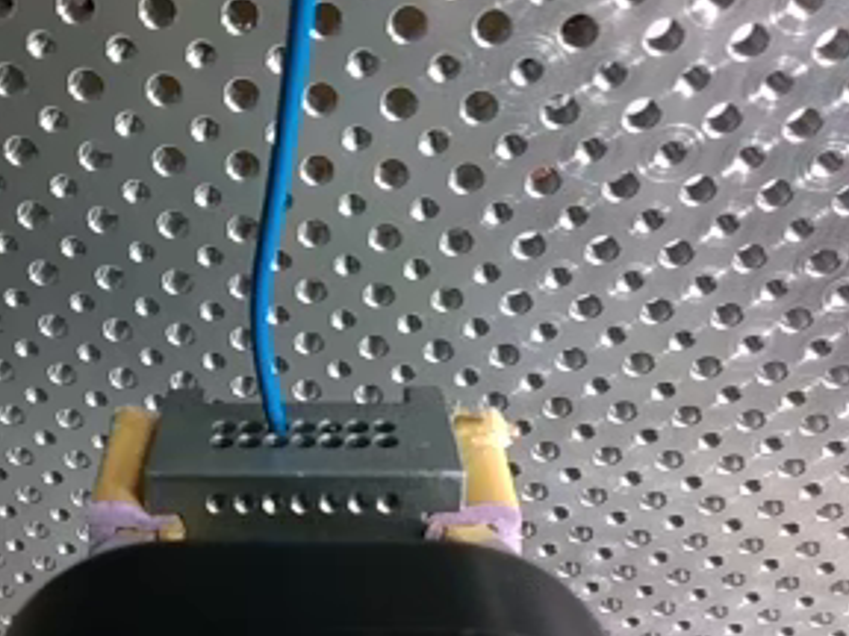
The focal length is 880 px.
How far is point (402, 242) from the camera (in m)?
0.25
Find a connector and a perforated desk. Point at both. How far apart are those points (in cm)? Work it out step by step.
Connector: at (293, 481), depth ≈ 10.8 cm
Perforated desk: at (623, 231), depth ≈ 24.1 cm
Difference in the image plane ≈ 9.9 cm
Depth difference = 24.1 - 10.8 = 13.3 cm
Total distance = sqrt(difference in the image plane^2 + depth difference^2) = sqrt(9.9^2 + 13.3^2) = 16.6 cm
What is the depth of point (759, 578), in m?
0.33
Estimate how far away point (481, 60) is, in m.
0.21
